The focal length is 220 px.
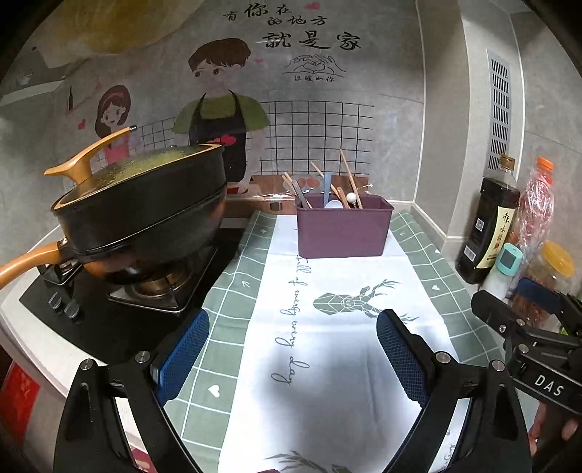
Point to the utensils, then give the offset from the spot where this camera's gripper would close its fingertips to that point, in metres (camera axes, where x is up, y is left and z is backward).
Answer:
(333, 189), offset (0.150, -0.086, -0.319)

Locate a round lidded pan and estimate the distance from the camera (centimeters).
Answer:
(142,215), 21.0 centimeters

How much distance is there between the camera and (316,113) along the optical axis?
0.47 meters

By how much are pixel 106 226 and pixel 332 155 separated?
502mm

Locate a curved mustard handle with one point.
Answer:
(87, 155)

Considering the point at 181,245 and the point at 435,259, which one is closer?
the point at 181,245

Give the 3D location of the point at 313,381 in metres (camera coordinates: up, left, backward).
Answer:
(-0.159, -0.025, -0.229)

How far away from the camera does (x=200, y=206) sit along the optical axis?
10.90 inches

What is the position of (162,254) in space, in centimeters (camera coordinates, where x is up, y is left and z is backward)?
(-1.1, 16.5, -25.4)

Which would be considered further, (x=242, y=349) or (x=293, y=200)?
(x=293, y=200)

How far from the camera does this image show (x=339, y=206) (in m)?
0.43

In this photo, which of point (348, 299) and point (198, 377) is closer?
point (198, 377)

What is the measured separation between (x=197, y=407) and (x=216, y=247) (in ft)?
1.12

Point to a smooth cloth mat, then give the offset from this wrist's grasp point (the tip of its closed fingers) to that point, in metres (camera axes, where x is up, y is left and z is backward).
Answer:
(327,328), offset (-0.080, -0.051, -0.165)

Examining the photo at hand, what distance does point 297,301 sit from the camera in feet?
1.15

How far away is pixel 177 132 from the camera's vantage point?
1.644 feet

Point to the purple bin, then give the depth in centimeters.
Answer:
(344, 231), 41.4 centimeters

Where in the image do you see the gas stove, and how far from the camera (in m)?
[120,309], 0.307 m

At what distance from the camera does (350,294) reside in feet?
1.17

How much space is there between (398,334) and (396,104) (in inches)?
22.33

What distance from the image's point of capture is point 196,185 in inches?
10.34

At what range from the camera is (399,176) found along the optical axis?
537 millimetres

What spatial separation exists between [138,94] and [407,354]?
0.78 metres
